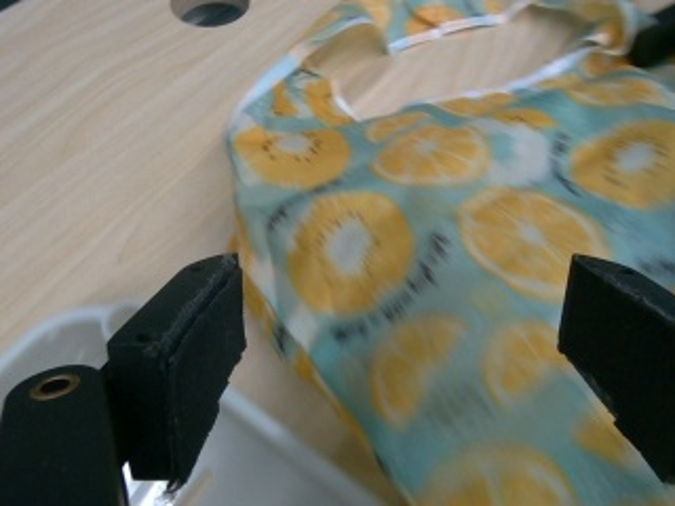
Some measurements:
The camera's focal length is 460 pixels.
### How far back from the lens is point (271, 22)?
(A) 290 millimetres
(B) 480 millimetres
A

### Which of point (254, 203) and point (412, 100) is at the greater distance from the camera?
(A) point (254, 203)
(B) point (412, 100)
B

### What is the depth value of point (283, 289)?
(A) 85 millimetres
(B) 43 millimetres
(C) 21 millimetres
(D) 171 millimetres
D

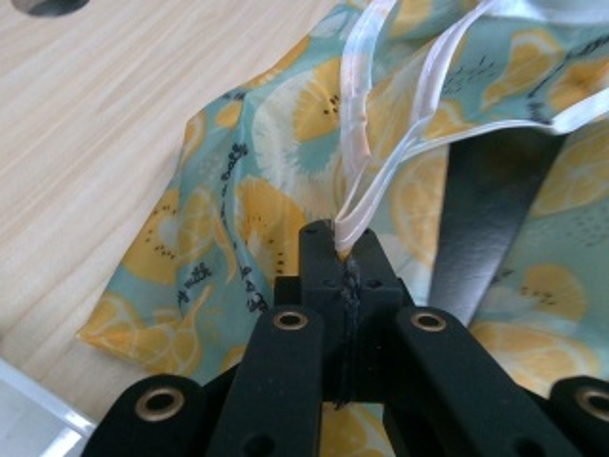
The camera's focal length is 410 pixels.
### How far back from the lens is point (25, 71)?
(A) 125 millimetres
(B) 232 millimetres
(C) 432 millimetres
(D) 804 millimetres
B

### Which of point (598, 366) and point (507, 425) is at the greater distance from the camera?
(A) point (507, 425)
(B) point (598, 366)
B

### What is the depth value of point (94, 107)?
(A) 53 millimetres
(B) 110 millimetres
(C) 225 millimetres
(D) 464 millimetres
C

